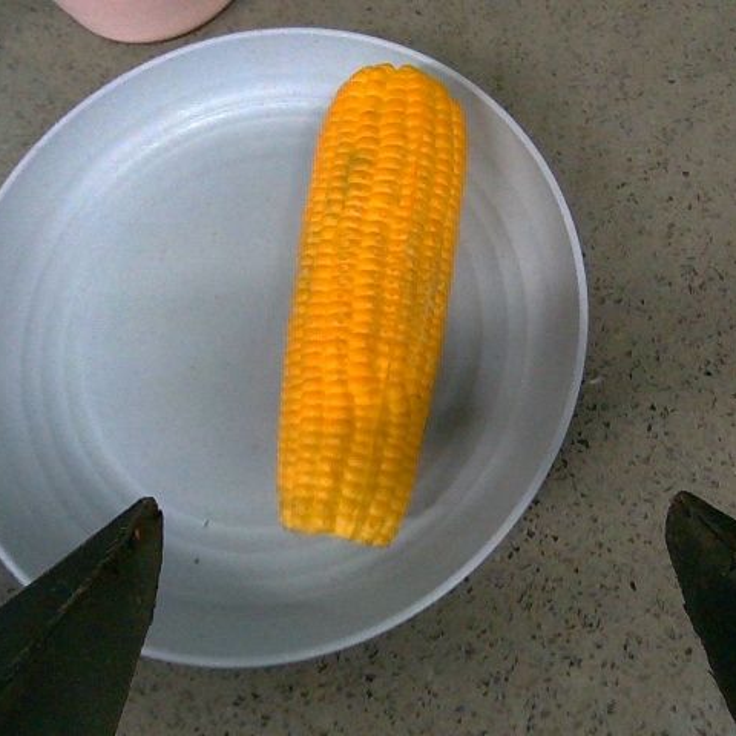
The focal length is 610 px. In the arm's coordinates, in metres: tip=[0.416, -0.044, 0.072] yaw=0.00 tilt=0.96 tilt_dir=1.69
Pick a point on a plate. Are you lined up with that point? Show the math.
Plate: at (101, 338)
Where the gripper would land if lowered straight down: (434, 571)
Error right in the picture ≈ -0.126 m
Error up in the picture ≈ 0.087 m
Picture right, in the arm's axes = (cos(yaw), sin(yaw)) = (cos(0.00), sin(0.00)) = (1.000, 0.000)
Picture up, in the arm's axes = (-sin(yaw), cos(yaw)) = (0.000, 1.000)
Move = error right · picture right + error up · picture up = -0.126 · (1.000, 0.000) + 0.087 · (0.000, 1.000) = (-0.126, 0.087) m
Target = tip + move = (0.416, -0.044) + (-0.126, 0.087) = (0.290, 0.043) m
Length of the move = √((-0.126)² + 0.087²) = 0.153 m
Lined up (within 0.02 m)? 0.153 ≥ 0.02, so no
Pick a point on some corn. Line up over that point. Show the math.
Corn: at (371, 299)
Where the gripper would land if lowered straight down: (434, 571)
Error right in the picture ≈ -0.014 m
Error up in the picture ≈ 0.071 m
Picture right, in the arm's axes = (cos(yaw), sin(yaw)) = (cos(0.00), sin(0.00)) = (1.000, 0.000)
Picture up, in the arm's axes = (-sin(yaw), cos(yaw)) = (0.000, 1.000)
Move = error right · picture right + error up · picture up = -0.014 · (1.000, 0.000) + 0.071 · (0.000, 1.000) = (-0.014, 0.071) m
Target = tip + move = (0.416, -0.044) + (-0.014, 0.071) = (0.402, 0.027) m
Length of the move = √((-0.014)² + 0.071²) = 0.072 m
Lined up before the move (within 0.02 m)? 0.072 ≥ 0.02, so no
